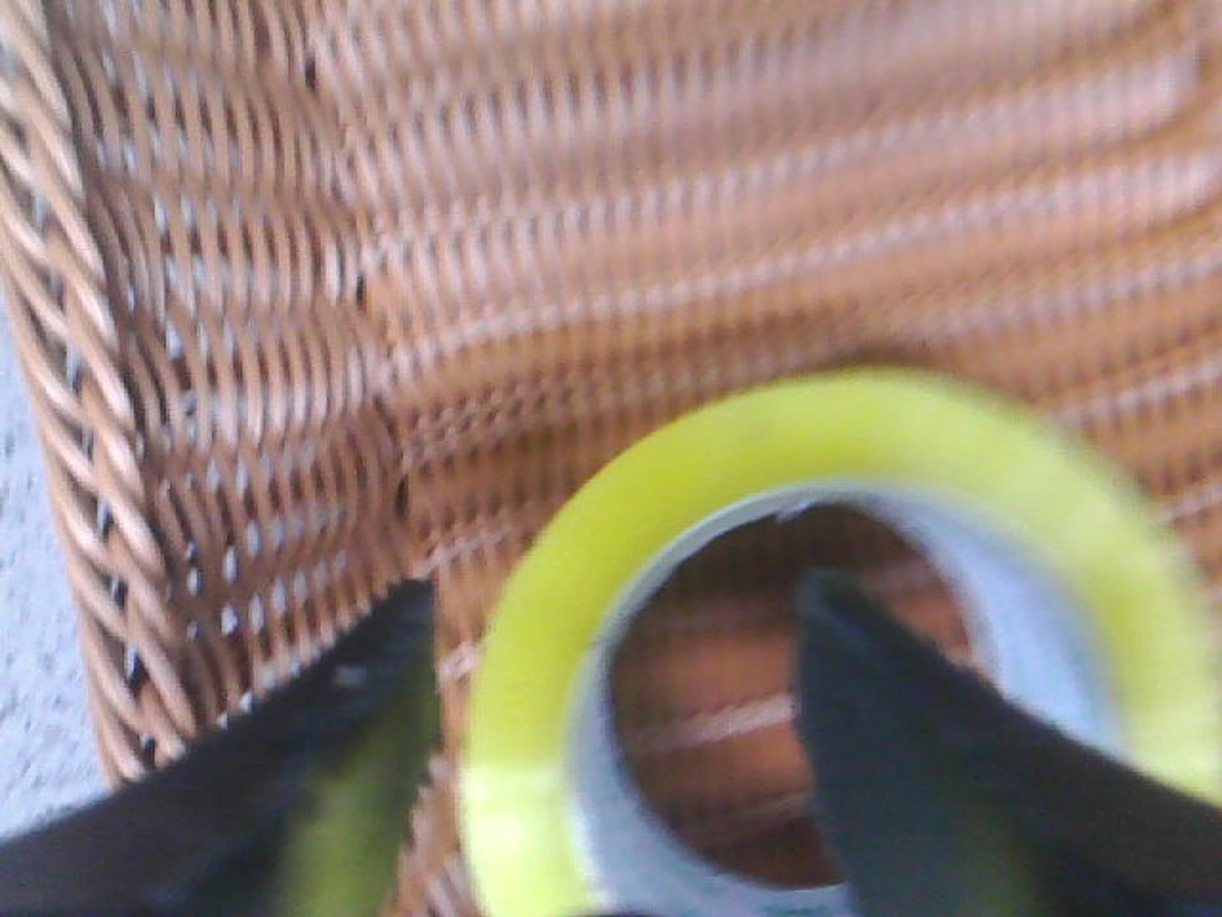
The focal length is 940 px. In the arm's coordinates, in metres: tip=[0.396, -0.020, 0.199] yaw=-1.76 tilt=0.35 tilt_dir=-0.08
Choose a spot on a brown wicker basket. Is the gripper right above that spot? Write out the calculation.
Brown wicker basket: at (358, 268)
Where the gripper would land: (612, 642)
Error right in the image ≈ -0.054 m
Error up in the image ≈ 0.061 m
Image right, in the arm's axes = (cos(yaw), sin(yaw)) = (cos(-1.76), sin(-1.76)) = (-0.188, -0.982)
Image up, in the arm's axes = (-sin(yaw), cos(yaw)) = (0.982, -0.188)
Move = error right · image right + error up · image up = -0.054 · (-0.188, -0.982) + 0.061 · (0.982, -0.188) = (0.070, 0.042) m
New position = tip + move = (0.396, -0.020) + (0.070, 0.042) = (0.466, 0.022) m
Length of the move = √(0.070² + 0.042²) = 0.082 m
Lined up (within 0.02 m)? 0.082 ≥ 0.02, so no
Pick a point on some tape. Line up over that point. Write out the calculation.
Tape: at (1083, 600)
Where the gripper would land: (612, 642)
Error right in the image ≈ 0.069 m
Error up in the image ≈ 0.009 m
Image right, in the arm's axes = (cos(yaw), sin(yaw)) = (cos(-1.76), sin(-1.76)) = (-0.188, -0.982)
Image up, in the arm's axes = (-sin(yaw), cos(yaw)) = (0.982, -0.188)
Move = error right · image right + error up · image up = 0.069 · (-0.188, -0.982) + 0.009 · (0.982, -0.188) = (-0.004, -0.069) m
New position = tip + move = (0.396, -0.020) + (-0.004, -0.069) = (0.392, -0.089) m
Length of the move = √((-0.004)² + (-0.069)²) = 0.069 m
Already lined up (within 0.02 m)? 0.069 ≥ 0.02, so no
